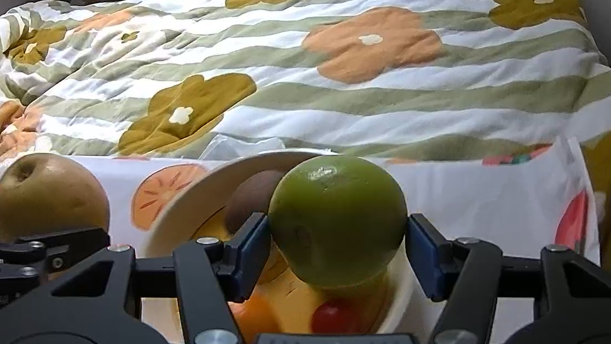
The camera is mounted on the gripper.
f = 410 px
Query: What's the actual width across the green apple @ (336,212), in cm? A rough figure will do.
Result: 5
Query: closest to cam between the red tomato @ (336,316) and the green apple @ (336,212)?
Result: green apple
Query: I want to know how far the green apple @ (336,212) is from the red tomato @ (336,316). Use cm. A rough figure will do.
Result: 13
